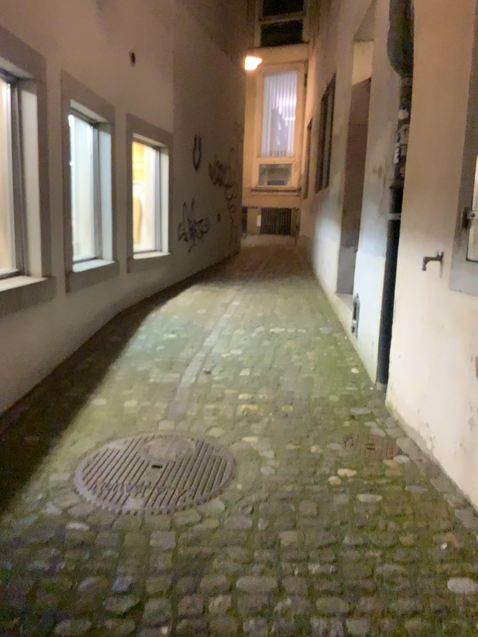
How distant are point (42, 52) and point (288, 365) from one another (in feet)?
8.20

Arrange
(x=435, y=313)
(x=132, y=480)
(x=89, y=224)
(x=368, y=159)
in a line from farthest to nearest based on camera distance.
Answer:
(x=89, y=224) → (x=368, y=159) → (x=435, y=313) → (x=132, y=480)

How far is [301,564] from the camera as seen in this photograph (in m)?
1.78

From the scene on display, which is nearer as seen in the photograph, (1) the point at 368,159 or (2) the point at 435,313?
(2) the point at 435,313

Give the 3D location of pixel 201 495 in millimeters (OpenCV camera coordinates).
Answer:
(-148, 748, 2164)

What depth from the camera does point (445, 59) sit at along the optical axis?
2312mm

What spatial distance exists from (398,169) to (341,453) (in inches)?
60.6

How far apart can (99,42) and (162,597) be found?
13.3ft

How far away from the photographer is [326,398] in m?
3.18

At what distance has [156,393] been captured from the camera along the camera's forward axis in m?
3.23

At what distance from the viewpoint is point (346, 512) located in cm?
206

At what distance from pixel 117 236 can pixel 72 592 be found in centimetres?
365

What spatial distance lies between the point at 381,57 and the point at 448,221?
1.61 m

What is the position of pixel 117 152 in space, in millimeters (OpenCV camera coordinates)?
(-1099, -1451, 4828)

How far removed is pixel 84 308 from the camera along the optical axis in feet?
13.4

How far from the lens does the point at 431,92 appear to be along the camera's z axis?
243cm

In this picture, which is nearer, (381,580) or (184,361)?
(381,580)

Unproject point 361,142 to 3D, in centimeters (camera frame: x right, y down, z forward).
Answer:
(94, -130, 406)

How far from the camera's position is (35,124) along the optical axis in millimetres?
3168

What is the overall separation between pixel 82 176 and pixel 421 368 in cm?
320

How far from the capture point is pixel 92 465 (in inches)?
94.5

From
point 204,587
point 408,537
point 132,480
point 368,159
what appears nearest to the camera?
point 204,587

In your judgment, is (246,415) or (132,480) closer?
(132,480)
